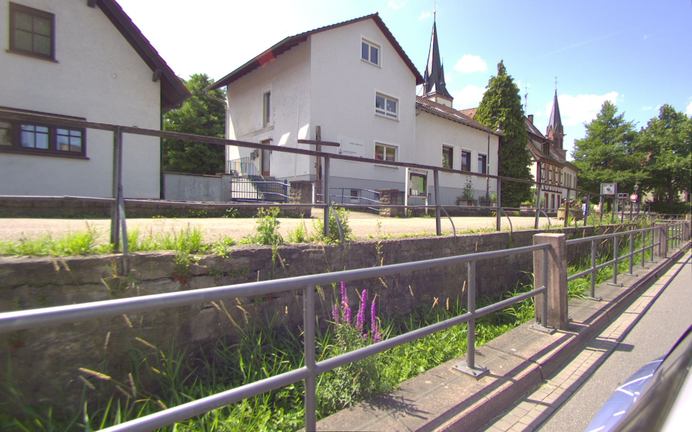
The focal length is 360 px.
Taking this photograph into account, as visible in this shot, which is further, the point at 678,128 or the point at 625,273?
the point at 678,128

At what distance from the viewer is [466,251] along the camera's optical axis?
5.32 m

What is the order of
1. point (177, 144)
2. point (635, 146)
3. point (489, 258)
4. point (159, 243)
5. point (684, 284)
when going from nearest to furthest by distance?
point (159, 243)
point (489, 258)
point (684, 284)
point (177, 144)
point (635, 146)

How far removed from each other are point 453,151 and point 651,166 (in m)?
36.1

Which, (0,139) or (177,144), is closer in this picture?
(0,139)

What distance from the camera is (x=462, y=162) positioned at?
26.2 m

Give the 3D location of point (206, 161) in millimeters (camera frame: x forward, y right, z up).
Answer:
(31034, -11715, 4169)

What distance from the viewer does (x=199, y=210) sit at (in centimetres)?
812

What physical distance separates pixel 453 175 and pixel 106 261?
2504 centimetres

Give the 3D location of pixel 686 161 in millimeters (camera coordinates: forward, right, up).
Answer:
(42996, 41492, 5858)

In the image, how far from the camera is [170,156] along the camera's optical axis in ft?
96.2

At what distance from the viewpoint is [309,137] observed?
55.1 ft

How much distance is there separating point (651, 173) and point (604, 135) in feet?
23.7

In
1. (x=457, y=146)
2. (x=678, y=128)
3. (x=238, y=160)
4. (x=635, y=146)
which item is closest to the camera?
(x=238, y=160)

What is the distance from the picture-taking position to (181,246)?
3.14 metres

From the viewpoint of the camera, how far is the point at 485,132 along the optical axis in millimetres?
28943

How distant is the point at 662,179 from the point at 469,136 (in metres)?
39.1

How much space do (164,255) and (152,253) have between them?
8cm

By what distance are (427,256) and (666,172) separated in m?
61.3

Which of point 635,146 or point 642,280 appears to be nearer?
point 642,280

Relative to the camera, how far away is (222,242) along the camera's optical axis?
3208 millimetres

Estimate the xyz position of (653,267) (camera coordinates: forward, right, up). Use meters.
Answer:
(9.23, 8.05, -1.38)

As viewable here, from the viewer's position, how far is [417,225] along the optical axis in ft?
22.8
